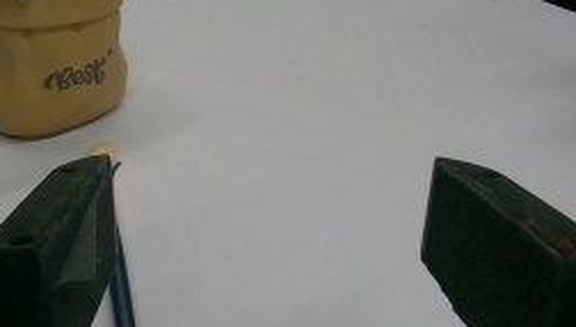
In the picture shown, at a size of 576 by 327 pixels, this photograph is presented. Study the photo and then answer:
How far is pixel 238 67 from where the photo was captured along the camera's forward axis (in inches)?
13.60

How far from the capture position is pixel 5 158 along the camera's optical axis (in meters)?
0.228

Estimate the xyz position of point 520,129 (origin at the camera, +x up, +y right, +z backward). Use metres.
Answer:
(0.022, 0.148, -0.342)

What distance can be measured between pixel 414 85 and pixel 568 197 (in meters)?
0.123

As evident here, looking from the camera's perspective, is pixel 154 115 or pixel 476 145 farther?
pixel 476 145

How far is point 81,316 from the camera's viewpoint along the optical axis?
7.7cm

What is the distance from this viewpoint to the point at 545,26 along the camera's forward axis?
20.09 inches

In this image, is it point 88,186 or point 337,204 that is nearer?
point 88,186

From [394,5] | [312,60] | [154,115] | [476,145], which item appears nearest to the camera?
[154,115]

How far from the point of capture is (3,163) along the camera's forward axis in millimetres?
226

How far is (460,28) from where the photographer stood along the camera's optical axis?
0.472 m

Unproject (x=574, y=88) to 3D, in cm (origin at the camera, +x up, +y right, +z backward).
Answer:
(5.7, 21.6, -40.8)

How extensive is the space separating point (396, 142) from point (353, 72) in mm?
84

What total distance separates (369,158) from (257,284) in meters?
0.114

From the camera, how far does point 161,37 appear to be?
36.2cm

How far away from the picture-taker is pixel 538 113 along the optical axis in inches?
14.33

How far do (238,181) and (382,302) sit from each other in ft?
0.294

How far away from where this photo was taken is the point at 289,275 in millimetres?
207

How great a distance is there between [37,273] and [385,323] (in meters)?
0.160

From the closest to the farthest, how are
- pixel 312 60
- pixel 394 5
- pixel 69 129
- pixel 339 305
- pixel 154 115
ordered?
pixel 339 305 < pixel 69 129 < pixel 154 115 < pixel 312 60 < pixel 394 5

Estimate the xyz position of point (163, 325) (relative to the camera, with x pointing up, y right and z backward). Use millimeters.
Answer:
(-59, -46, -176)

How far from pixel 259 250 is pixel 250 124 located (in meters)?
0.098

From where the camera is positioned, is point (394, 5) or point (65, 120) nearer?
point (65, 120)
